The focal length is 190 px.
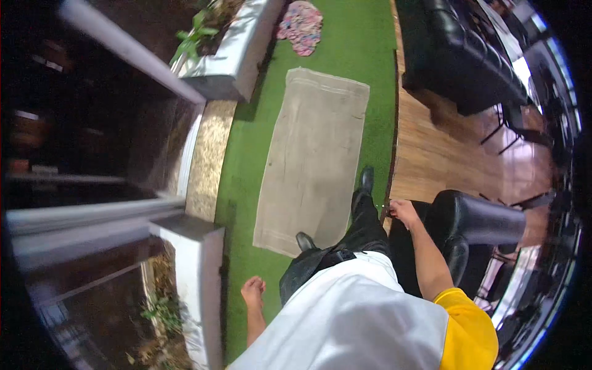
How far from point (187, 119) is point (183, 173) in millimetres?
467

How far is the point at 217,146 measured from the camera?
1330mm

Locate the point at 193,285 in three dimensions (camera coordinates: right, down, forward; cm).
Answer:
(-62.6, 64.3, 89.5)

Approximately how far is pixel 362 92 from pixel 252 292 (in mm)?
1429

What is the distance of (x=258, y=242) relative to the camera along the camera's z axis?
1308 millimetres

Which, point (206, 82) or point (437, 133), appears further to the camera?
point (437, 133)

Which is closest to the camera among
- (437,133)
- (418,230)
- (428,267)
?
(428,267)

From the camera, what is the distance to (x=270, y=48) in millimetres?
1307

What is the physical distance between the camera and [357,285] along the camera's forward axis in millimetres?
327

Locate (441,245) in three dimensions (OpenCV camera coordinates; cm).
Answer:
(57.2, 26.4, 56.0)

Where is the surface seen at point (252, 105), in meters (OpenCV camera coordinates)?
(-0.341, -0.562, 1.344)

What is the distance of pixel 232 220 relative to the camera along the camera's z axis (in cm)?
134.4

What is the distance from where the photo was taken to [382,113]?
1.26 metres

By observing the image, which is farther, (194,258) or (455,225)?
(194,258)

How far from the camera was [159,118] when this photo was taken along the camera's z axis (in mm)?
1400

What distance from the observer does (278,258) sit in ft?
4.16

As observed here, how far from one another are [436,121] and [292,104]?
1233 mm

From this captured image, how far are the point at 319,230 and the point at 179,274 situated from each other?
98.0 cm

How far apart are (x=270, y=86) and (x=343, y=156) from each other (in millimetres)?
767

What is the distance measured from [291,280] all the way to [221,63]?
1.16 metres

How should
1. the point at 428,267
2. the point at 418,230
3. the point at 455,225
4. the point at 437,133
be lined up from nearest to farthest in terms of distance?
the point at 428,267
the point at 418,230
the point at 455,225
the point at 437,133

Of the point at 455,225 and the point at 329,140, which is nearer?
the point at 455,225

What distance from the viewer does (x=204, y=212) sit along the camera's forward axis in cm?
133.2
